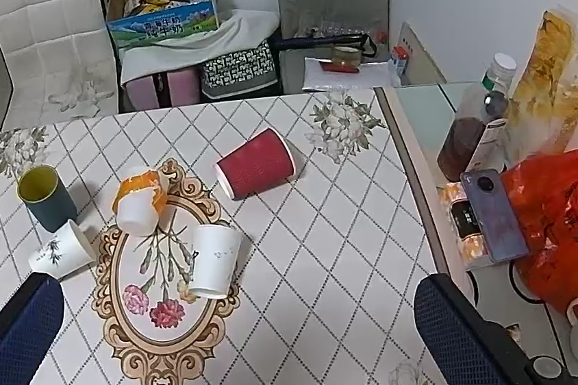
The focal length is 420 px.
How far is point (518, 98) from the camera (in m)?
0.627
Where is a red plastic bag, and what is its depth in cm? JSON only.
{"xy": [574, 201], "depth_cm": 43.8}
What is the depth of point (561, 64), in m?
0.501
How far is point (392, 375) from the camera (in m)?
0.467
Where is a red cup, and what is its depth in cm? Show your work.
Position in the image: (262, 164)
Edges: (224, 189), (289, 146)
Apparent size = √((289 − 224)² + (189 − 146)²) = 78 px
Physical size ≈ 11.6 cm
Depth = focal length × physical size ÷ apparent size = 420 × 11.6 ÷ 78 = 62.5 cm
